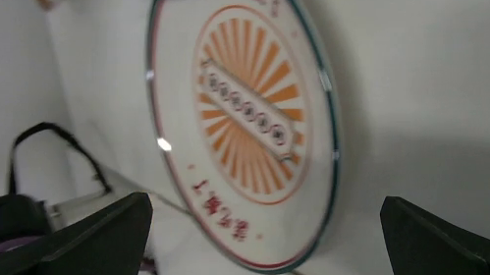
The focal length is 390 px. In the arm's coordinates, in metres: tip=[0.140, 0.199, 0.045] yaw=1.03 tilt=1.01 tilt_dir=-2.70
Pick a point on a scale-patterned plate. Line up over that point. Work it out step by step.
Scale-patterned plate: pixel (239, 79)
Spot straight below the gripper: (358, 167)
Offset right in the picture ≈ -0.095 m
Offset up in the picture ≈ 0.028 m
Picture right, in the arm's axes = (cos(yaw), sin(yaw)) = (cos(1.03), sin(1.03)) = (0.515, 0.857)
Picture up, in the arm's axes = (-sin(yaw), cos(yaw)) = (-0.857, 0.515)
Move = offset right × picture right + offset up × picture up = -0.095 × (0.515, 0.857) + 0.028 × (-0.857, 0.515) = (-0.073, -0.067) m
New position = tip + move = (0.140, 0.199) + (-0.073, -0.067) = (0.067, 0.132) m
Length of the move = √((-0.073)² + (-0.067)²) = 0.099 m
Lined up before the move (within 0.02 m)? 0.099 ≥ 0.02, so no
